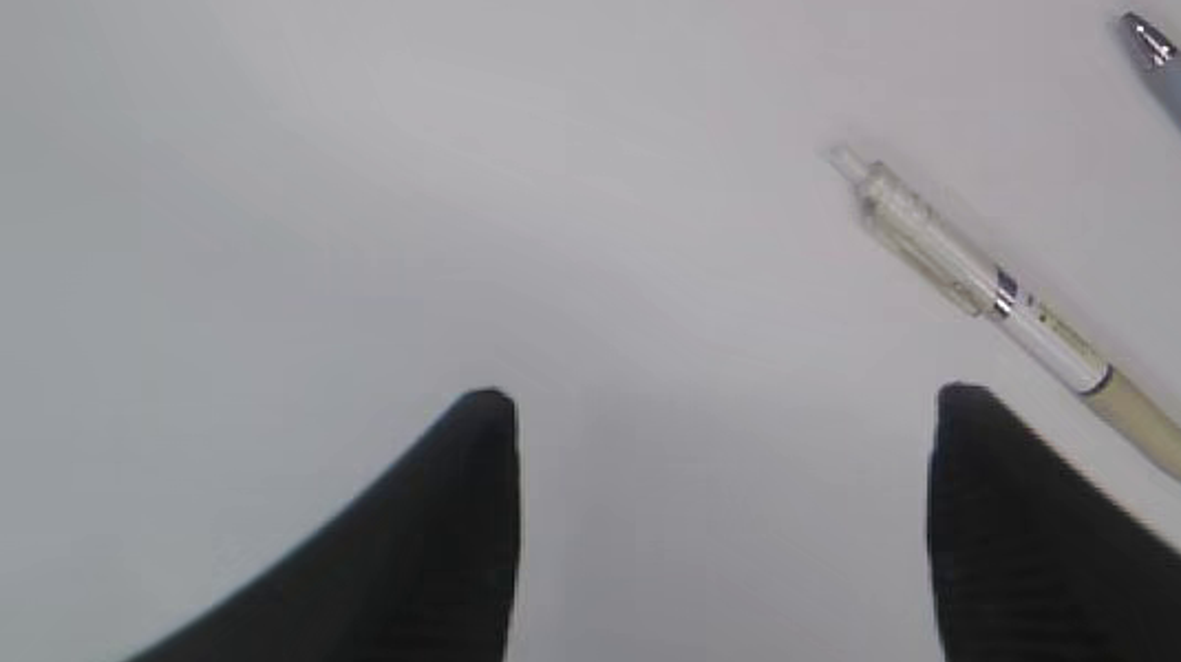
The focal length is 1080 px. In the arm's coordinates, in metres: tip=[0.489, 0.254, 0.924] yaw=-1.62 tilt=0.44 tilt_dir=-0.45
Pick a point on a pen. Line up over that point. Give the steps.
Pen: at (899, 217)
Spot straight below the gripper: (605, 327)
Offset right in the image: about 0.076 m
Offset up in the image: about 0.029 m
Image right, in the arm's axes = (cos(yaw), sin(yaw)) = (cos(-1.62), sin(-1.62)) = (-0.049, -0.999)
Image up, in the arm's axes = (-sin(yaw), cos(yaw)) = (0.999, -0.049)
Move = offset right * image right + offset up * image up = 0.076 * (-0.049, -0.999) + 0.029 * (0.999, -0.049) = (0.025, -0.077) m
New position = tip + move = (0.489, 0.254) + (0.025, -0.077) = (0.514, 0.177) m
Distance to move = sqrt(0.025^2 + (-0.077)^2) = 0.081 m
Lined up already (within 0.02 m)? 0.081 >= 0.02, so no
